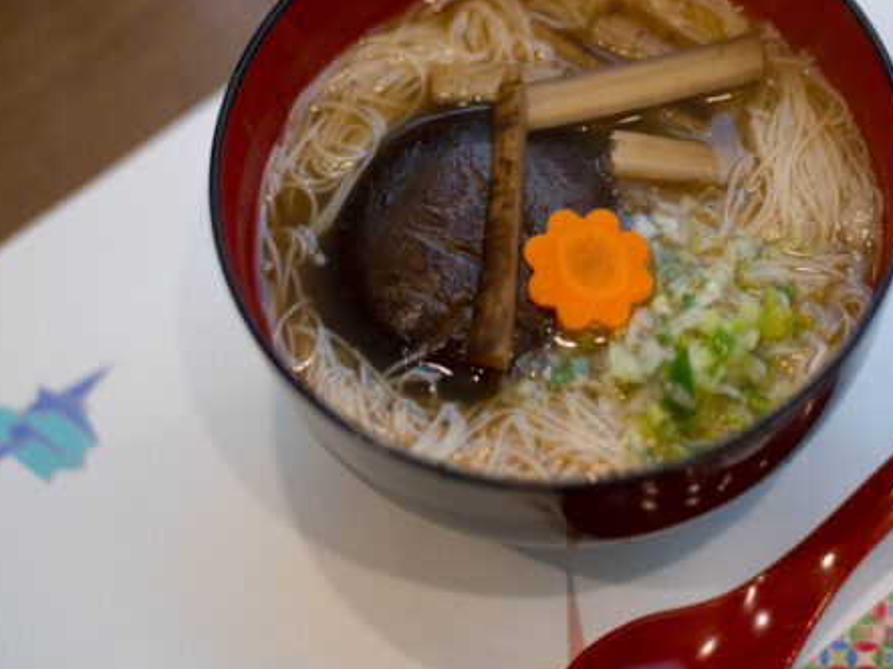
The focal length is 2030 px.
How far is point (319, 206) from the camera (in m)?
0.462
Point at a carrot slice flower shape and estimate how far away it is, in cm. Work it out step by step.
Location: (587, 269)
Edges: (531, 238), (646, 299)
Span in the image = √((646 − 531)² + (299 − 238)²) = 130 px
Actual span ≈ 2.8 cm
Distance from the camera = focal length × actual span / span in the image = 2030 × 2.8 / 130 = 43.7 cm
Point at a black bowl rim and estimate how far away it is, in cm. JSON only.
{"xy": [625, 476], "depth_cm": 38.2}
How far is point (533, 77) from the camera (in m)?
0.481
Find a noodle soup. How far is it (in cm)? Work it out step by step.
Location: (700, 238)
Edges: (259, 238), (875, 226)
Span in the image = √((875 − 259)² + (238 − 226)²) = 616 px
Actual span ≈ 13.8 cm
Distance from the camera = focal length × actual span / span in the image = 2030 × 13.8 / 616 = 45.5 cm
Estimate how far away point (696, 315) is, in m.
0.434
